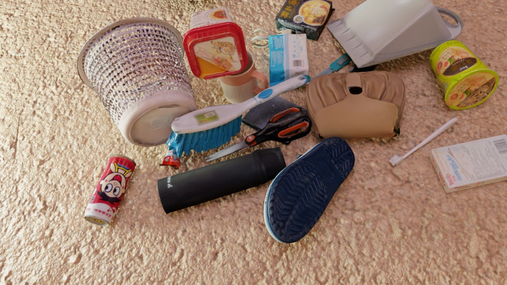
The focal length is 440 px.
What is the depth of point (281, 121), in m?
0.94
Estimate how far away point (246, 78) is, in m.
0.91
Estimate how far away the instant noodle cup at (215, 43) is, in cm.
88.4
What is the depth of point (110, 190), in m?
0.83
